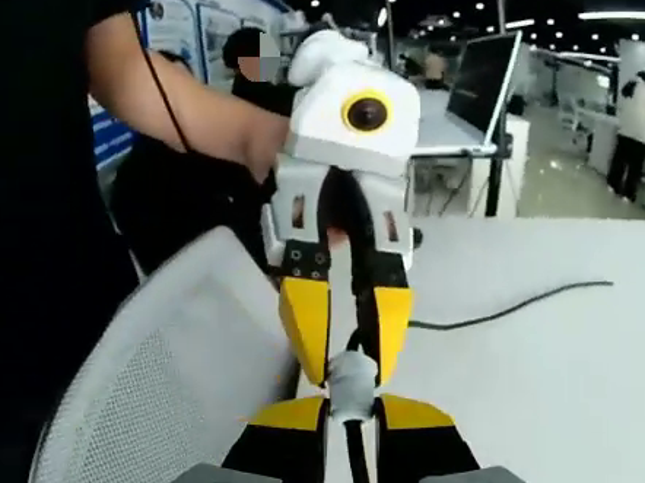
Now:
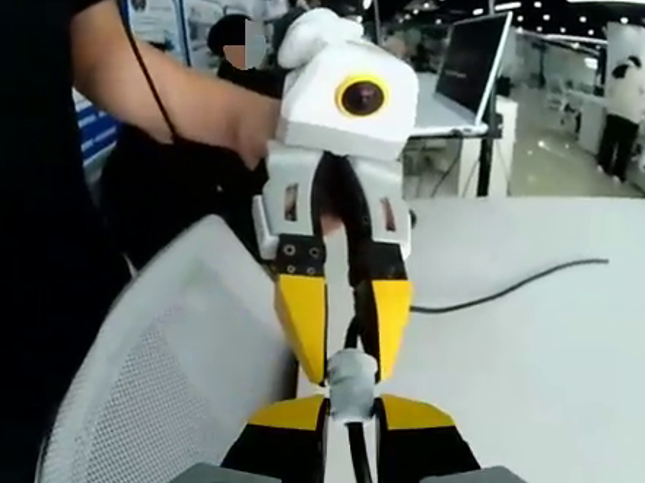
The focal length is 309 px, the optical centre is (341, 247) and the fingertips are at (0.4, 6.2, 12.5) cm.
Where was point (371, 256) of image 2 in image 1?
[374, 264]
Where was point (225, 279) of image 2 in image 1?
[231, 288]
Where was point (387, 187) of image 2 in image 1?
[390, 201]
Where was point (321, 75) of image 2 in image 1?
[328, 92]
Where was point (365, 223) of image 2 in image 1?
[369, 234]
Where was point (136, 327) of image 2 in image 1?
[141, 329]
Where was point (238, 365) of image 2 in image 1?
[241, 372]
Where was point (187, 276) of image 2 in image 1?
[194, 284]
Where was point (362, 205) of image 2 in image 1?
[366, 216]
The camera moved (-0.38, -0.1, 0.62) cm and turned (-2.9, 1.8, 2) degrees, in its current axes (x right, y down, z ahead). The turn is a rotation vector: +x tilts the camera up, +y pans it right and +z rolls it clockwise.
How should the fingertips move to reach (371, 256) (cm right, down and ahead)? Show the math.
In image 1: (374, 264)
Lens distortion: small
With the camera's turn undone = (374, 264) rotated by (2.9, -1.8, -2) degrees = (364, 247)
Disparity in y = 247 − 256 = -9 px, too small to triangulate
Estimated depth ≈ 14.9 cm
Right of the camera = (x − centre x) × depth / focal length = (371 − 341) × 14.9 / 309 = 1.4 cm
Down from the camera = (y − centre y) × depth / focal length = (256 − 247) × 14.9 / 309 = 0.4 cm
From the fingertips = (right, down, depth) − fingertips = (1.4, 0.4, 14.9) − (0.4, 6.2, 12.5) = (1.0, -5.8, 2.4) cm
If I closed now, would that point be between the fingertips? no
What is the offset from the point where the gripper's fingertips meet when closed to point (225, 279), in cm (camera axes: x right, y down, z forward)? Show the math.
In image 1: (231, 288)
Lens distortion: small
With the camera's turn undone = (231, 288) rotated by (2.9, -1.8, -2) degrees = (222, 277)
Disparity in x = 222 − 225 = -3 px, too small to triangulate
Estimated depth ≈ 31.3 cm
Right of the camera ≈ -12.4 cm
Down from the camera ≈ 3.4 cm
From the fingertips = (right, down, depth) − fingertips = (-12.4, 3.4, 31.3) − (0.4, 6.2, 12.5) = (-12.8, -2.8, 18.8) cm
If I closed now, would that point be between the fingertips? no
